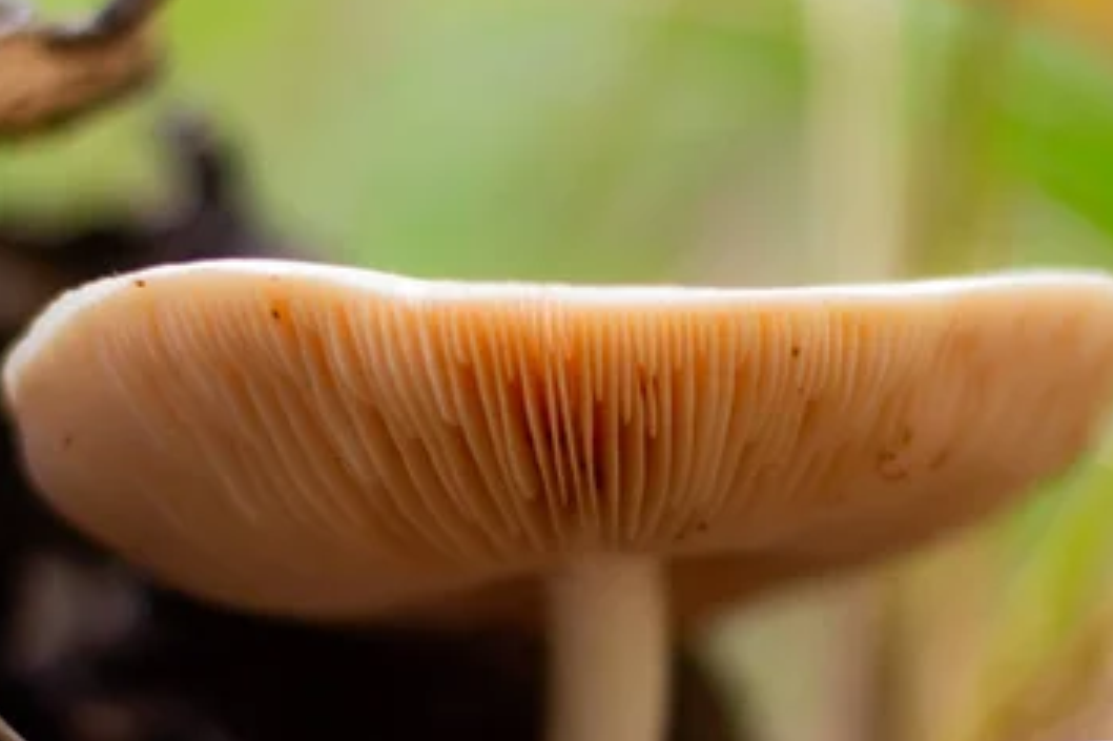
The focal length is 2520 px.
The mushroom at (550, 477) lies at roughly 15.0 cm from the camera.
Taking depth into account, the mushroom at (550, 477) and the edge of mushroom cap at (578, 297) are 2.0 cm apart.
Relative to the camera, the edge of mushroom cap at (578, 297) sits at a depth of 13.2 cm.
